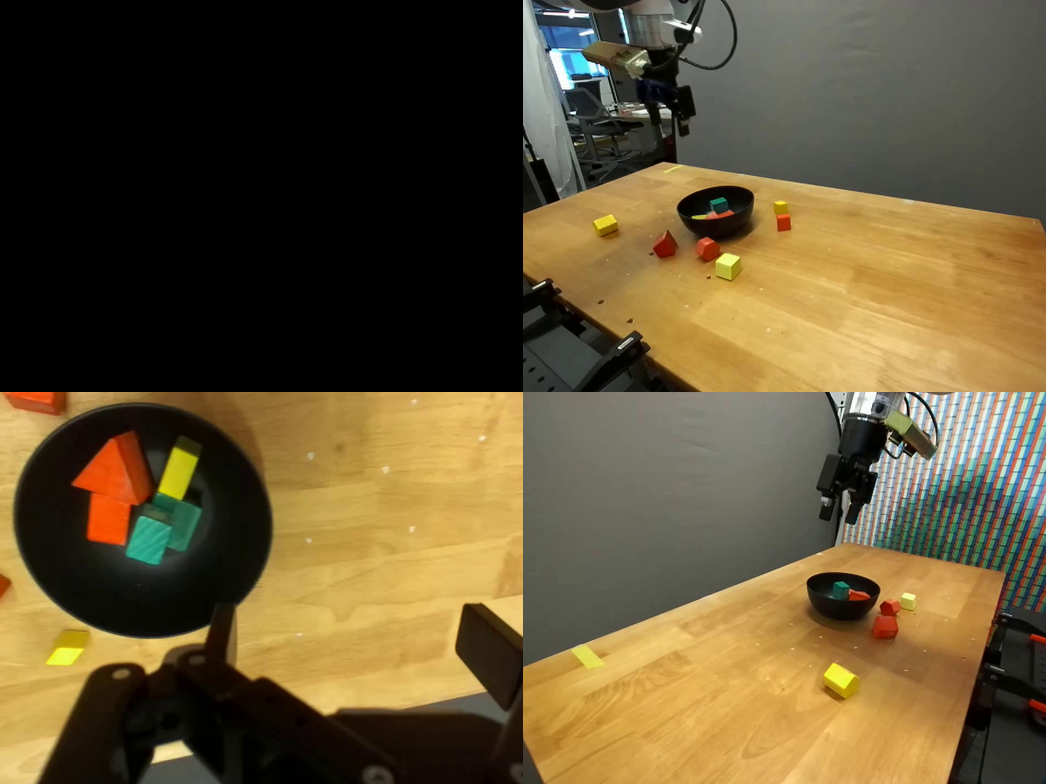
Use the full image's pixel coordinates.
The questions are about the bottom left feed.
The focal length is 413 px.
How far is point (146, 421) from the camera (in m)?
0.280
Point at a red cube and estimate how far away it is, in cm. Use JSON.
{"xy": [108, 520], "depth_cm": 29.8}
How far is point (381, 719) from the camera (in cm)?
9.4
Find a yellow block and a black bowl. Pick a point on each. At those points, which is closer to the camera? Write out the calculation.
Yellow block: pixel (180, 472), depth ≈ 29.9 cm
Black bowl: pixel (220, 565), depth ≈ 35.2 cm
Comparison: 29.9 < 35.2
Closer to the camera: yellow block
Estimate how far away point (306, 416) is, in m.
0.335
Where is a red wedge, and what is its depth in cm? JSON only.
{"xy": [110, 472], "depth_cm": 27.7}
